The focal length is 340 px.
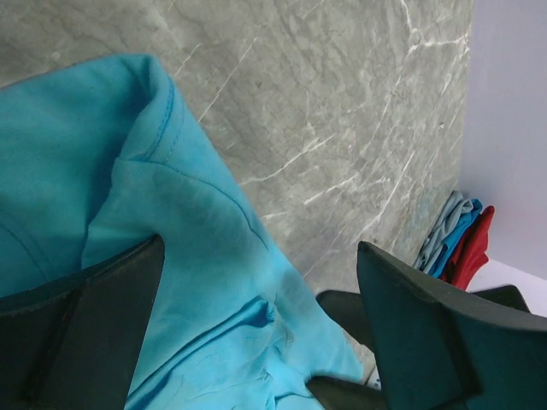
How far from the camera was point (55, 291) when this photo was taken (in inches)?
3.36

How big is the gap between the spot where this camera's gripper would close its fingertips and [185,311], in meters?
0.056

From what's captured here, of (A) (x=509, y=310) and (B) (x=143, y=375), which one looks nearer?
(A) (x=509, y=310)

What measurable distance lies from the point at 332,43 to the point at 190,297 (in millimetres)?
178

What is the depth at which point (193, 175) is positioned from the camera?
14.1cm

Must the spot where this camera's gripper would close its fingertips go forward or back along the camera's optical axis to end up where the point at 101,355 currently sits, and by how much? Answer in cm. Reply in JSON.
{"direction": "back", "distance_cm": 5.3}

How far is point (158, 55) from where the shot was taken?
133mm

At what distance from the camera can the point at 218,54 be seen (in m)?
0.153

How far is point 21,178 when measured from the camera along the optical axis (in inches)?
4.12

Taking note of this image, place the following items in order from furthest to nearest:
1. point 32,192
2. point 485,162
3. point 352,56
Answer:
point 485,162, point 352,56, point 32,192

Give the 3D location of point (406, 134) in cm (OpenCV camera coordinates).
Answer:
(15.0, -8.1, 37.3)

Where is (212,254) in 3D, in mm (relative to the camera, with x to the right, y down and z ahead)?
(-30, 24, 169)

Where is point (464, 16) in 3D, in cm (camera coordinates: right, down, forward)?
(22.3, -22.1, 38.4)

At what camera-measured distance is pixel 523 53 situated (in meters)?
0.413

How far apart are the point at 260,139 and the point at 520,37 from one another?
0.404 meters

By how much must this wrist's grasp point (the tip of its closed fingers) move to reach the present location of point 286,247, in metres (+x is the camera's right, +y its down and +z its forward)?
(0.017, 0.014, 0.112)

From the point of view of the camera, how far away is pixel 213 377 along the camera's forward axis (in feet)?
0.678

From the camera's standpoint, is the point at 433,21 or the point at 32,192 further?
the point at 433,21

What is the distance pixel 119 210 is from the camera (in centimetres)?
12.7

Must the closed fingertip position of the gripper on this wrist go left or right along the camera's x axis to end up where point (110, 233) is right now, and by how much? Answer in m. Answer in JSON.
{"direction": "left", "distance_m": 0.057}

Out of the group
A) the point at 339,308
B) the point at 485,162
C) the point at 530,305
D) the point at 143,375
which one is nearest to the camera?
the point at 143,375

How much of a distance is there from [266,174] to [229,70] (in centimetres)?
6.9

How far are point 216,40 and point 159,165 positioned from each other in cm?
6.5

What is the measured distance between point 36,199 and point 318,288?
27.2 cm

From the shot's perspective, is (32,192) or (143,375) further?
(143,375)

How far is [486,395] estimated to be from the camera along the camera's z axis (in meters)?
0.062

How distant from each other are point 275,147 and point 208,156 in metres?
0.071
